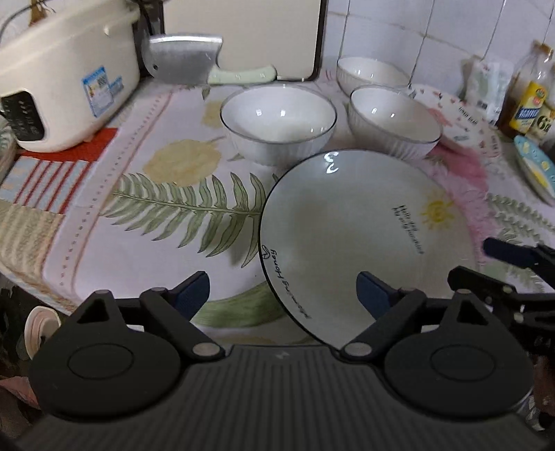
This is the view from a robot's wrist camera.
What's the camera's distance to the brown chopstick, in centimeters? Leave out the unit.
brown chopstick not visible
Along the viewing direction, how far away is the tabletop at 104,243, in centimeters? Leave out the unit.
21.6
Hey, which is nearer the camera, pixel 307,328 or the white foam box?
no white foam box visible
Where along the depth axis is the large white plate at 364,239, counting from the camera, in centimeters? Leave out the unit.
23.2
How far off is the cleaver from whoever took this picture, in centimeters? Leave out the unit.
36.8
